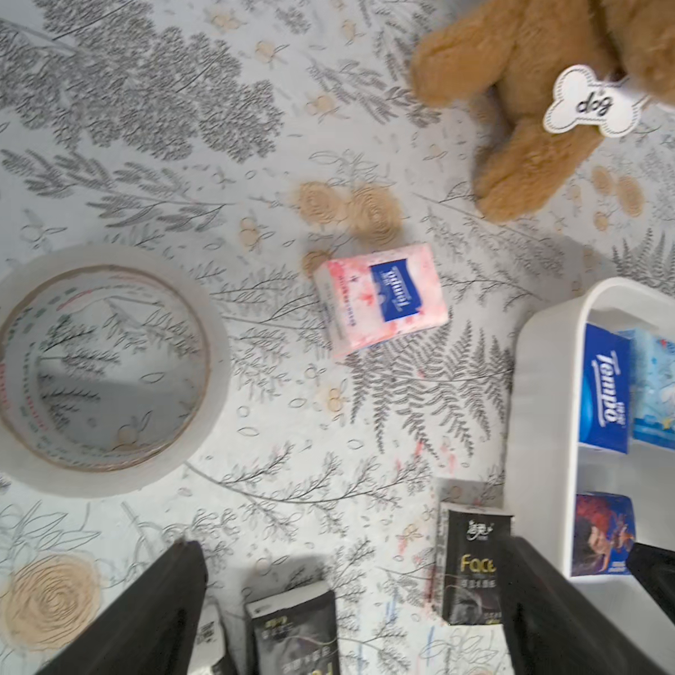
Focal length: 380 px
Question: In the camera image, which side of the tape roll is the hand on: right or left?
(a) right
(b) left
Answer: (a) right

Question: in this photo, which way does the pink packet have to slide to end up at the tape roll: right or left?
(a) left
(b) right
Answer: (a) left

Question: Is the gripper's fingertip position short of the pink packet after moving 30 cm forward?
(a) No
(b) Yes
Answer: (a) No

